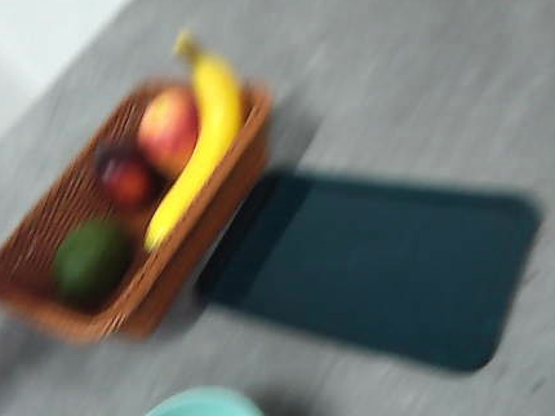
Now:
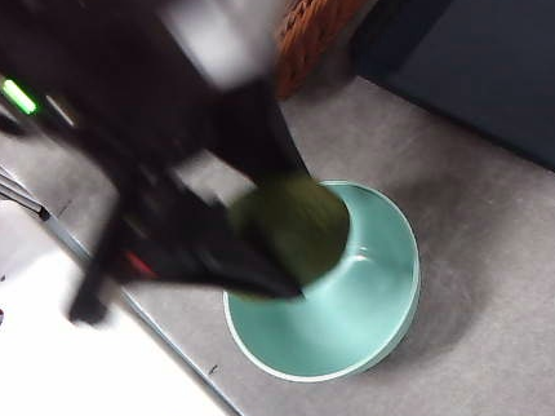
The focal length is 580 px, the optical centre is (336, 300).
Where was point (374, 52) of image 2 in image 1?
[221, 284]
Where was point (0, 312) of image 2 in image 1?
out of view
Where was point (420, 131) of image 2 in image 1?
[266, 338]
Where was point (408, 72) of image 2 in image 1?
[250, 295]
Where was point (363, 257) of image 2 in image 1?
out of view
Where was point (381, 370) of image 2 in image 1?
out of view
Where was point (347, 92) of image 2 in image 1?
[203, 318]
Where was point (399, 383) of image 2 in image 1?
out of view
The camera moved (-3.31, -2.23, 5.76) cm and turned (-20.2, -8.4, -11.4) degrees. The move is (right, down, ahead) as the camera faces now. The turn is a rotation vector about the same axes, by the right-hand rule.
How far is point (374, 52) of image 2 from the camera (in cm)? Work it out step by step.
Match in image 1: (221, 284)
Lens distortion: small
Corrected for the turn = (221, 284) rotated by (20.2, 8.4, 11.4) degrees = (329, 56)
Parallax in x = 329 - 374 = -45 px
Pixels from centre = 329 - 336 = -7 px
Depth = (focal length * move right - pixels from centre * move ahead) / parallax = (580 * (-3.31) - (-7) * 5.76) / (-45) = (-1919.8 - (-40.32)) / (-45) = -1879.48 / (-45) = 41.8 cm
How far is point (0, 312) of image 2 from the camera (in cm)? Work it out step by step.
Match in image 1: out of view, so can't triangulate
Estimated depth: about 49.1 cm
